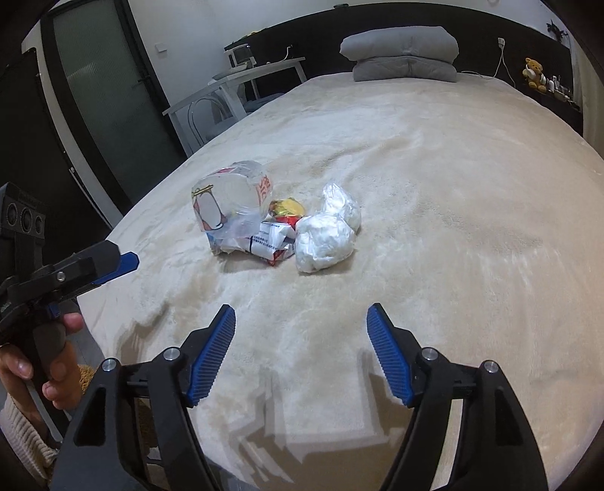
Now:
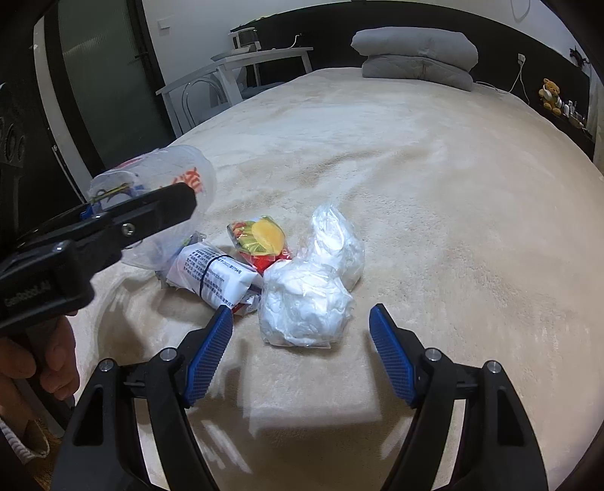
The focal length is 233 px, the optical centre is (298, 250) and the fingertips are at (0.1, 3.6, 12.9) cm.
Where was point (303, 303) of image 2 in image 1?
[323, 232]
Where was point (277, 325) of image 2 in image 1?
[308, 251]
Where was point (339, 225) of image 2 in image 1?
[341, 192]
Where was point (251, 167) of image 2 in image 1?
[271, 168]
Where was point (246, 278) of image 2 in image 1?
[284, 229]
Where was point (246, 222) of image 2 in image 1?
[277, 200]
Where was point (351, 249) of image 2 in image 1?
[350, 206]
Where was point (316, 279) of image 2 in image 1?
[329, 219]
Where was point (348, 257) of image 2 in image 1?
[349, 212]
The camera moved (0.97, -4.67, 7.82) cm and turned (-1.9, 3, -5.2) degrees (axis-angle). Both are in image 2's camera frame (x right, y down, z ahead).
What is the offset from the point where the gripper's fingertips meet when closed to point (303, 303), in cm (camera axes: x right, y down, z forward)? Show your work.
In image 1: (323, 232)
Lens distortion: small
Without the rotation = (323, 232) rotated by (1.9, -3, 5.2) degrees = (313, 226)
Disparity in y = 226 - 303 = -77 px
Pixels from centre = 226 - 250 = -24 px
Depth = (focal length * move down - pixels from centre * move ahead) / disparity = (233 * (-4.67) - (-24) * 7.82) / (-77) = (-1088.11 - (-187.68)) / (-77) = -900.43 / (-77) = 11.7 cm
Right of the camera = (x - centre x) * depth / focal length = (303 - 298) * 11.7 / 233 = 0.3 cm
Down from the camera = (y - centre y) * depth / focal length = (303 - 250) * 11.7 / 233 = 2.7 cm
Offset = (right, down, depth) - fingertips = (0.3, 2.7, 11.7) - (0.1, 3.6, 12.9) = (0.2, -0.9, -1.2) cm
Between the fingers? maybe
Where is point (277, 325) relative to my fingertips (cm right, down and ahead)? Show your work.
In image 1: (308, 251)
Lens distortion: small
Without the rotation = (308, 251) rotated by (1.9, -3, 5.2) degrees = (296, 244)
Disparity in y = 244 - 325 = -81 px
Pixels from centre = 244 - 250 = -6 px
Depth = (focal length * move down - pixels from centre * move ahead) / disparity = (233 * (-4.67) - (-6) * 7.82) / (-81) = (-1088.11 - (-46.92)) / (-81) = -1041.19 / (-81) = 12.9 cm
Right of the camera: about -1.2 cm
Down from the camera: about 4.3 cm
Offset = (right, down, depth) - fingertips = (-1.2, 4.3, 12.9) - (0.1, 3.6, 12.9) = (-1.3, 0.7, 0.0) cm
Between the fingers? yes
